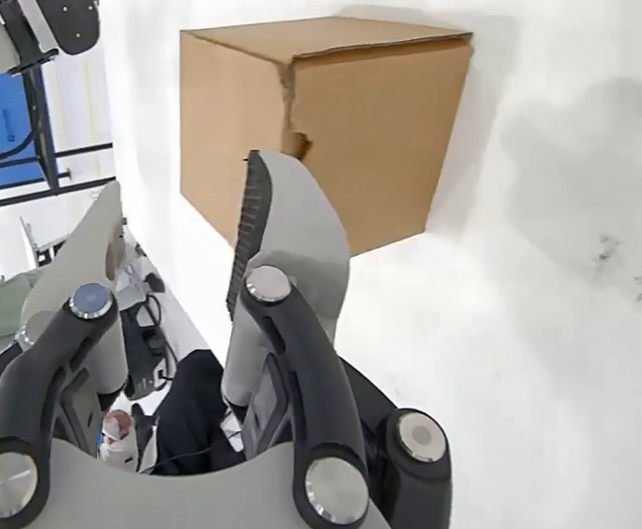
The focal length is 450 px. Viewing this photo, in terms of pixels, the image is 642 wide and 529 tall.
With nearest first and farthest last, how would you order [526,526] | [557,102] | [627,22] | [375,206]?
1. [627,22]
2. [557,102]
3. [375,206]
4. [526,526]

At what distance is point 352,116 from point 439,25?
0.205 ft

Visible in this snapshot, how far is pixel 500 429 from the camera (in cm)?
22.2

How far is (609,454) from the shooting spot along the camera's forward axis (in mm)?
187

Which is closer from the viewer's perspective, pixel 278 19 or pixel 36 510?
pixel 36 510

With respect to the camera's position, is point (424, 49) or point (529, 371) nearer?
point (424, 49)

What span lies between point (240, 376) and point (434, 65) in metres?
0.129

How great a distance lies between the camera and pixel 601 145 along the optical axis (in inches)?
6.10

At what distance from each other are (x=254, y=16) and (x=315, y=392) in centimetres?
26.3

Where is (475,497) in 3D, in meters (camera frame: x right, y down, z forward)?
(0.066, 0.106, 0.245)

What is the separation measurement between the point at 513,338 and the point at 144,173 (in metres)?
0.460

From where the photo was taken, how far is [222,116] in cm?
16.4

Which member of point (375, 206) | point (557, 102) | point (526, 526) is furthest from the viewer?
point (526, 526)

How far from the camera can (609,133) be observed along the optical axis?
0.152m

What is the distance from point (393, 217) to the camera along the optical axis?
0.649ft

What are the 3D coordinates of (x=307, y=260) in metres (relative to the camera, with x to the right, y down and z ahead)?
(-0.004, 0.000, 0.094)

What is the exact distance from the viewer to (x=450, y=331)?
0.744ft

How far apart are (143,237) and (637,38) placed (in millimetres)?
561

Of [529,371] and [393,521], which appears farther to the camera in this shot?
[529,371]

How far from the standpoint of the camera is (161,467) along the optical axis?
1.086 m

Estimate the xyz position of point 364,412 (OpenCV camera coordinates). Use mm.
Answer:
(6, 25, 85)

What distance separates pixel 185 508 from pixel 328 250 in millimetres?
53

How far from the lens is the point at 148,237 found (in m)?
0.566
